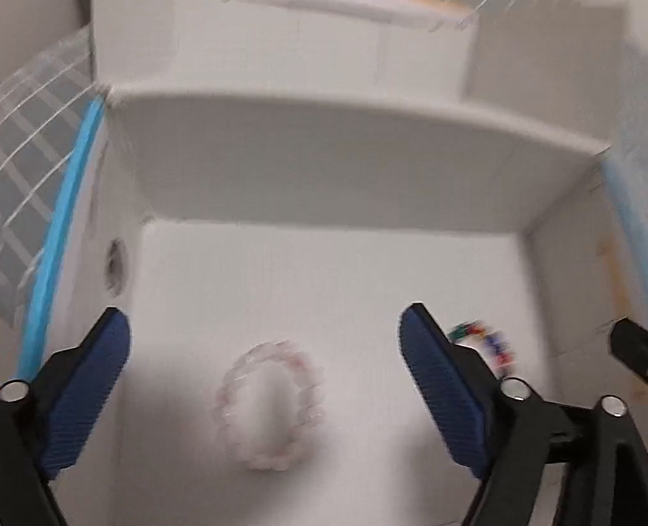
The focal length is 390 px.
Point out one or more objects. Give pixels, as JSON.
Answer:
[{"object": "pale pink bead bracelet", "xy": [270, 409]}]

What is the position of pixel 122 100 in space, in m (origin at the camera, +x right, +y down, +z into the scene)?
(-0.096, -0.078, 0.158)

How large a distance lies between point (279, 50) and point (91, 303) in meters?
0.316

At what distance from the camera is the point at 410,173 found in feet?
0.780

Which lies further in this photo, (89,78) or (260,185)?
(89,78)

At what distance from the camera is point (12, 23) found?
467 millimetres

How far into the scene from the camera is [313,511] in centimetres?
20.5

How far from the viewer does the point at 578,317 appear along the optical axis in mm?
260

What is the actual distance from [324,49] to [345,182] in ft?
0.687

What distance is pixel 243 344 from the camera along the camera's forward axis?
0.239 meters

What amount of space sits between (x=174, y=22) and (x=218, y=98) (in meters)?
0.235

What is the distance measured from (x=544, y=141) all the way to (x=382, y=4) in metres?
0.251

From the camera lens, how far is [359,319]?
0.264 meters

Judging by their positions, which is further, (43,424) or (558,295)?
(558,295)

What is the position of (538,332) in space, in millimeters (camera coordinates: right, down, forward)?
(182, 63, 291)

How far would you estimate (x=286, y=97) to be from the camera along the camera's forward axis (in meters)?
0.176

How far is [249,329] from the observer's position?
24.4cm

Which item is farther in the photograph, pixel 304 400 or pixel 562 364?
pixel 562 364
